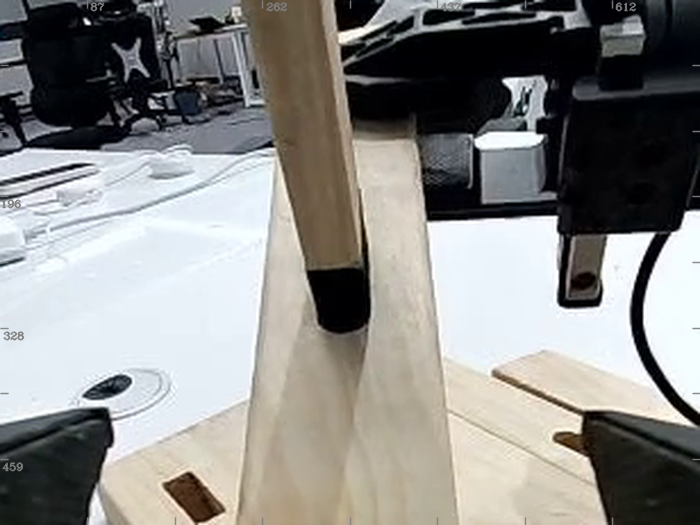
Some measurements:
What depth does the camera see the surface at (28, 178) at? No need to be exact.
1084 mm
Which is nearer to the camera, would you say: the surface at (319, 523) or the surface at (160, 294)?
The surface at (319, 523)
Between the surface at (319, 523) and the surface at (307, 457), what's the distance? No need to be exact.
11 mm
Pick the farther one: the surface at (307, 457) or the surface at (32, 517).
The surface at (307, 457)
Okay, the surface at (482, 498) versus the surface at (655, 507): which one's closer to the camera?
The surface at (655, 507)
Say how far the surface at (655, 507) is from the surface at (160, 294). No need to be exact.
507 mm
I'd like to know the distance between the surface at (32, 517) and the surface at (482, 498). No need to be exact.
190 mm
